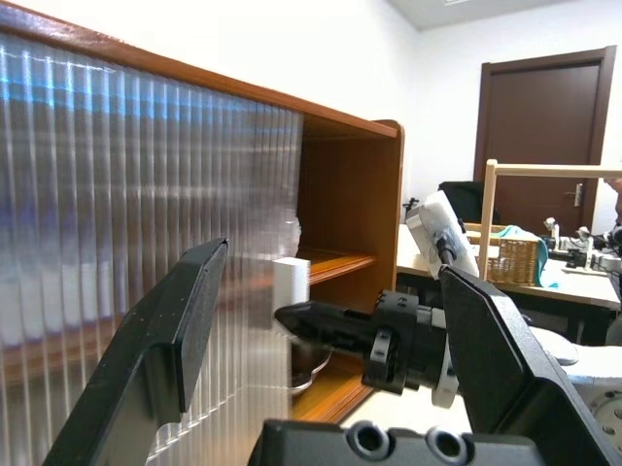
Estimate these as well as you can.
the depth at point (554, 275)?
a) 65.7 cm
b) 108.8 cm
b)

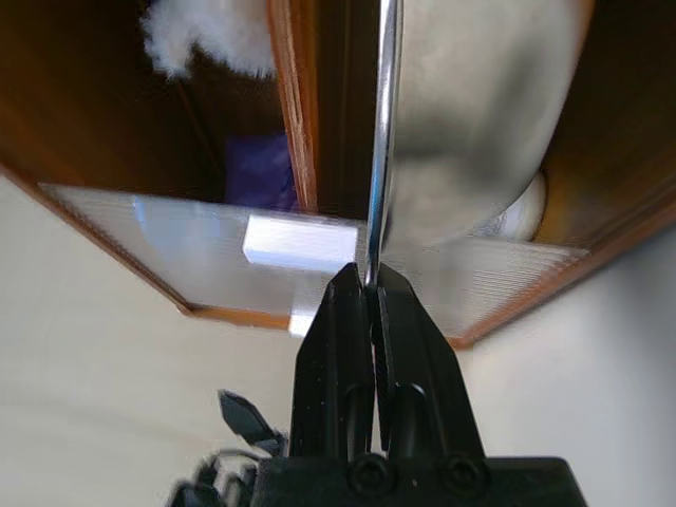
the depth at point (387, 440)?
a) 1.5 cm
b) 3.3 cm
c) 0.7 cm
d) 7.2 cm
d)

